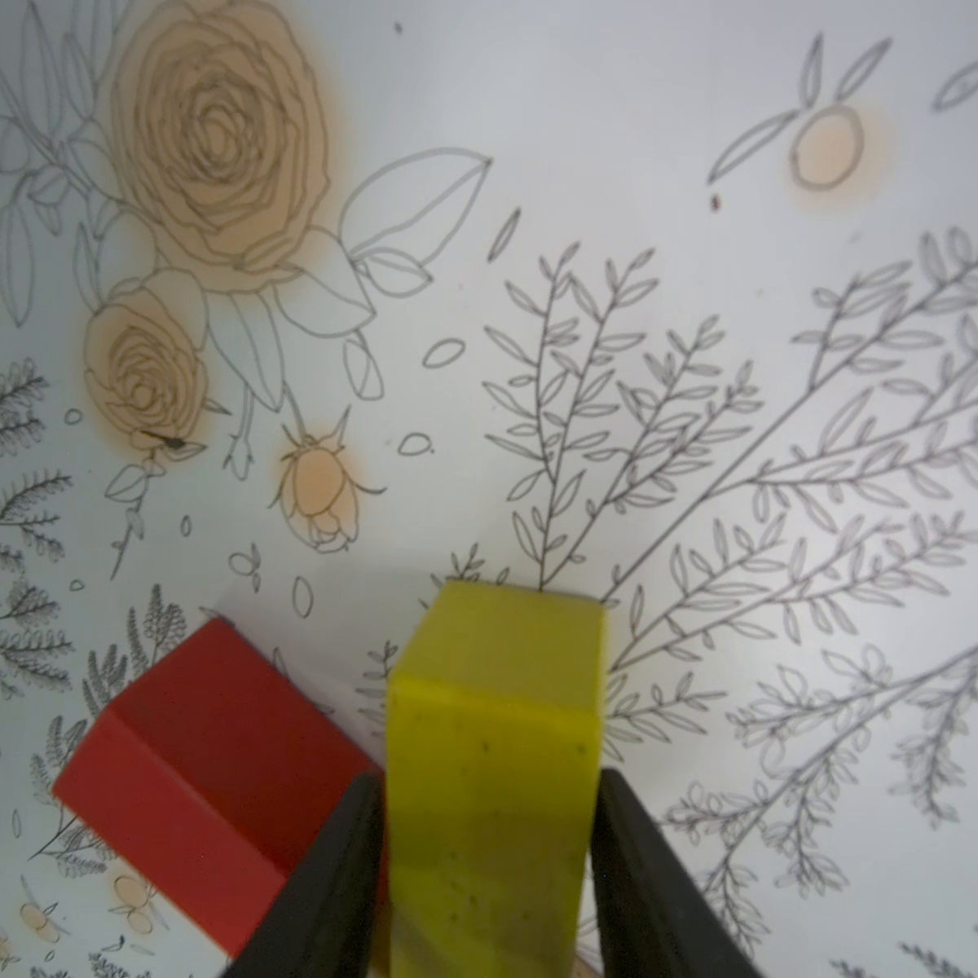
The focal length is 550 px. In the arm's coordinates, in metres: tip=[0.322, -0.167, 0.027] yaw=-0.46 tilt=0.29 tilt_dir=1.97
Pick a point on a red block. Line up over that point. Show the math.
Red block: pixel (211, 744)
Going straight down, the gripper lands at: (478, 796)
Error right in the image ≈ -0.047 m
Error up in the image ≈ 0.007 m
Image right, in the arm's axes = (cos(yaw), sin(yaw)) = (cos(-0.46), sin(-0.46)) = (0.896, -0.444)
Image up, in the arm's axes = (-sin(yaw), cos(yaw)) = (0.444, 0.896)
Move = error right · image right + error up · image up = -0.047 · (0.896, -0.444) + 0.007 · (0.444, 0.896) = (-0.039, 0.027) m
Target = tip + move = (0.322, -0.167) + (-0.039, 0.027) = (0.283, -0.140) m
Distance to move = √((-0.039)² + 0.027²) = 0.047 m
Already lined up (within 0.02 m)? 0.047 ≥ 0.02, so no
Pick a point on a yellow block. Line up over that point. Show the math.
Yellow block: pixel (496, 728)
Going straight down, the gripper lands at: (478, 796)
Error right in the image ≈ 0.006 m
Error up in the image ≈ 0.025 m
Image right, in the arm's axes = (cos(yaw), sin(yaw)) = (cos(-0.46), sin(-0.46)) = (0.896, -0.444)
Image up, in the arm's axes = (-sin(yaw), cos(yaw)) = (0.444, 0.896)
Move = error right · image right + error up · image up = 0.006 · (0.896, -0.444) + 0.025 · (0.444, 0.896) = (0.016, 0.020) m
Target = tip + move = (0.322, -0.167) + (0.016, 0.020) = (0.338, -0.147) m
Distance to move = √(0.016² + 0.020²) = 0.026 m
Already lined up (within 0.02 m)? 0.026 ≥ 0.02, so no
